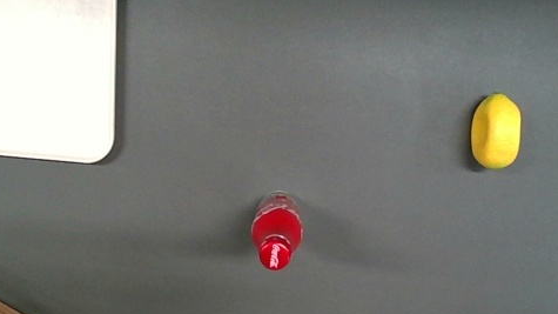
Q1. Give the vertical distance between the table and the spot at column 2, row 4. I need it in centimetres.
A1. Approx. 0.0 centimeters.

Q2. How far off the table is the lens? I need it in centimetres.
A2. Approx. 56.5 centimeters.

